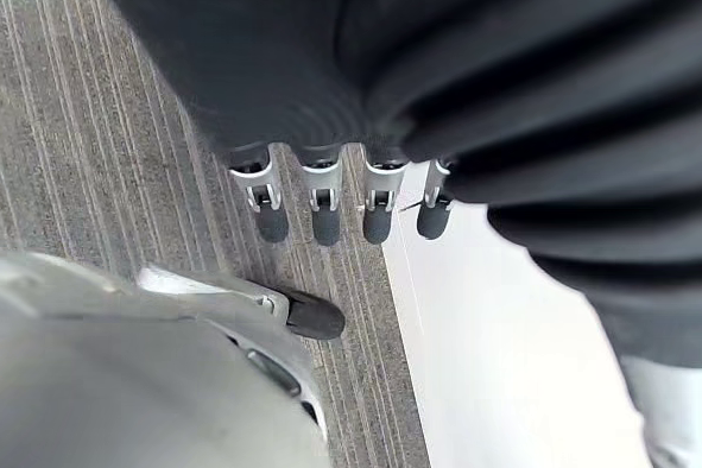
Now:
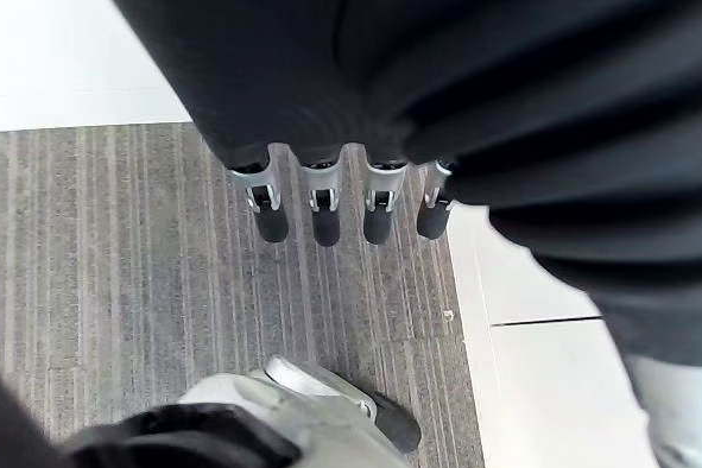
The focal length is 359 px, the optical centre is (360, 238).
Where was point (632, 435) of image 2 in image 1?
[514, 281]
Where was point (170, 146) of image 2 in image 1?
[1, 29]
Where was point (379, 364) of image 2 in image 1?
[296, 266]
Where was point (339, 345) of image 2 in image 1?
[251, 252]
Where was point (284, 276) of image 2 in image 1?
[177, 183]
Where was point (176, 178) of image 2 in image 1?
[16, 71]
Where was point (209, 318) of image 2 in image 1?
[93, 237]
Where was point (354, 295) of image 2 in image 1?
hidden
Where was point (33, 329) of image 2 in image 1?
out of view
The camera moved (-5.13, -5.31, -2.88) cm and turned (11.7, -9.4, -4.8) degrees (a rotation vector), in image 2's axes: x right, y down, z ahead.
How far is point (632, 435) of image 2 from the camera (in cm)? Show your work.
In image 1: (514, 281)
Lens distortion: small
Corrected for the turn = (514, 281) rotated by (-11.7, 9.4, 4.8) degrees = (593, 384)
Parallax in y = 384 − 435 = -51 px
Pixels from centre = 384 − 238 = 146 px
Depth = (focal length × move down − pixels from centre × move ahead) / parallax = (359 × (-5.31) − 146 × (-2.88)) / (-51) = (-1906.29 − (-420.48)) / (-51) = -1485.81 / (-51) = 29.1 cm
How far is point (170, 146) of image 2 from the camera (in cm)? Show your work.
In image 1: (1, 29)
Lens distortion: too large to triangulate
Depth by eye ≈ 67.3 cm
